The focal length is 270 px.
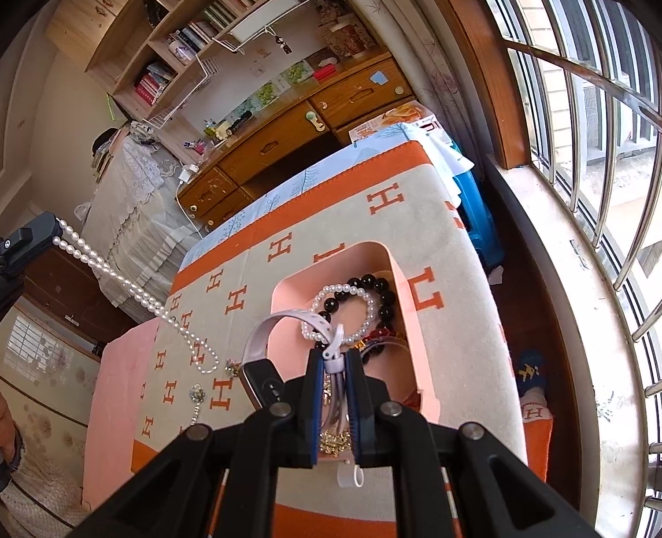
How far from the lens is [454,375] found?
173 mm

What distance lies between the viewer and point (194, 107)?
1.264m

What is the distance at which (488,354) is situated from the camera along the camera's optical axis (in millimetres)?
167

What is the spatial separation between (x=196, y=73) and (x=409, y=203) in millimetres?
1463

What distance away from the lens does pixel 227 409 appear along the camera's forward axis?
281 mm

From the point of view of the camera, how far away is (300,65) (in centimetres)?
111.9

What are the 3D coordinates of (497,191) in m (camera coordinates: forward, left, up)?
(0.838, -0.619, 0.301)

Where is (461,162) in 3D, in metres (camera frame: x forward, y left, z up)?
(0.492, -0.275, 0.230)

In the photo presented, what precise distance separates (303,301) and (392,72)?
2.799 feet

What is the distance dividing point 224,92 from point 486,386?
5.548 ft

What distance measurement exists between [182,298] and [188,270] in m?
0.101

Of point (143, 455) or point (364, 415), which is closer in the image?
point (364, 415)

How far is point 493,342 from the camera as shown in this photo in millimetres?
169

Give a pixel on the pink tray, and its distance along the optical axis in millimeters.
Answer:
(403,306), 185 millimeters

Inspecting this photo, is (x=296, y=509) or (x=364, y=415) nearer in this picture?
(x=364, y=415)

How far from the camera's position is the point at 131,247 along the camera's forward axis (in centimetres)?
135.1

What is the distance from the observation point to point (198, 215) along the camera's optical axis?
4.136ft

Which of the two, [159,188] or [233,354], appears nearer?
[233,354]
